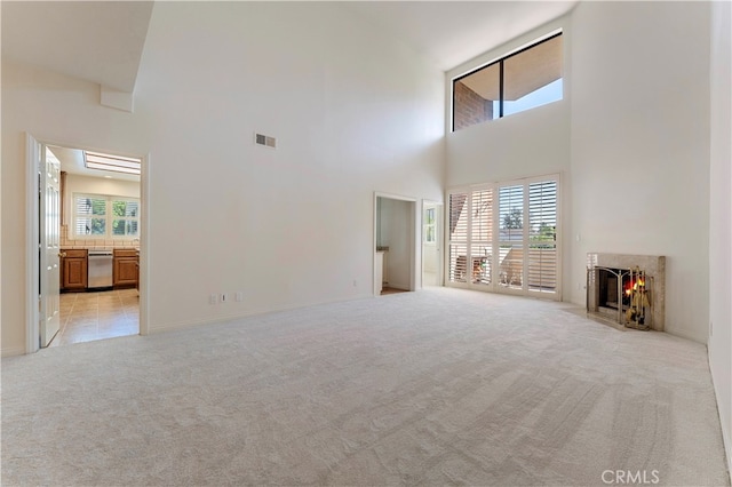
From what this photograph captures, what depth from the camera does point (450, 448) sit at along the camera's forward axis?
1751 millimetres

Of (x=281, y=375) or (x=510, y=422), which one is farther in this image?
(x=281, y=375)

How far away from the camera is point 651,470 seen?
1.59 metres

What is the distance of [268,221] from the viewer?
496 cm

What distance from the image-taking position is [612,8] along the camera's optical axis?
16.5 feet

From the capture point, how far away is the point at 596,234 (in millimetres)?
5320

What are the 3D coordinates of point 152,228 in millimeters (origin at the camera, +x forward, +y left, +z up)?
(3889, 2585, 187)

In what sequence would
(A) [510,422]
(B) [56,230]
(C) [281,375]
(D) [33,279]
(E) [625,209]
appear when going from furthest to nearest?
1. (E) [625,209]
2. (B) [56,230]
3. (D) [33,279]
4. (C) [281,375]
5. (A) [510,422]

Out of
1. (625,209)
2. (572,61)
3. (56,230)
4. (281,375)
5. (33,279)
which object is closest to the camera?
(281,375)

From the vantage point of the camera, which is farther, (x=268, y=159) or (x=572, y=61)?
(x=572, y=61)

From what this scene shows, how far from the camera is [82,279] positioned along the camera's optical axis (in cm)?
717

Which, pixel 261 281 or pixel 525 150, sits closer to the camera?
pixel 261 281

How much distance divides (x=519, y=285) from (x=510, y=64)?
4.89 m

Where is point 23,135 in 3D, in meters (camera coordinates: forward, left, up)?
(3.21, 3.43, 1.08)

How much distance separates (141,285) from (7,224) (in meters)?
1.28

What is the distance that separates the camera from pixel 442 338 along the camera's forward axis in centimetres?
371

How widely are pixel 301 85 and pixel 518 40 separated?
4888 mm

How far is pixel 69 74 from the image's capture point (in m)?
3.36

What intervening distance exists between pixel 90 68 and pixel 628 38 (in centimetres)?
689

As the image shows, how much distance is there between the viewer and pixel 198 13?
424 centimetres

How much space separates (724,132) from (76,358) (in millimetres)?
5580

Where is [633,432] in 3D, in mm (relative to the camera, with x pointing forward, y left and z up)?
(1896, -1577, -1118)

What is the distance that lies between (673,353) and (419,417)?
3.03 m
